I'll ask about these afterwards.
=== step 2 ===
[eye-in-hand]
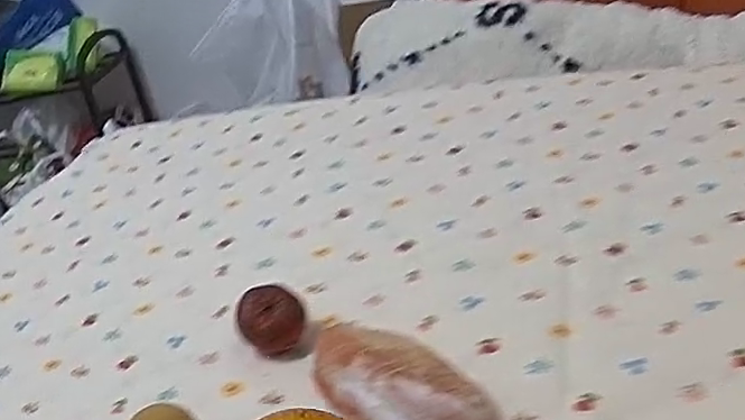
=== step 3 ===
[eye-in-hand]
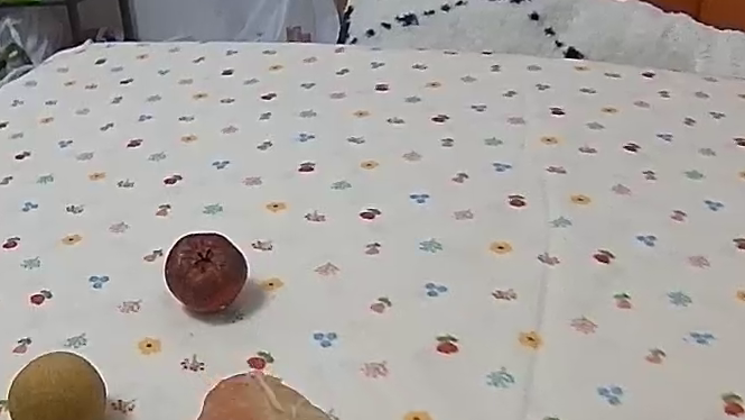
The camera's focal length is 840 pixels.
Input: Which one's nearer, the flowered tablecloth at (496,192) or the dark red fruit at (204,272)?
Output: Pretty sure it's the dark red fruit.
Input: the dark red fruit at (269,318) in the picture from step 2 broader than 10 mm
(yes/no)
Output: yes
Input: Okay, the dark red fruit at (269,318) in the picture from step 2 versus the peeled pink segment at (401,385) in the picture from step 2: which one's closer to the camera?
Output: The closer one is the peeled pink segment.
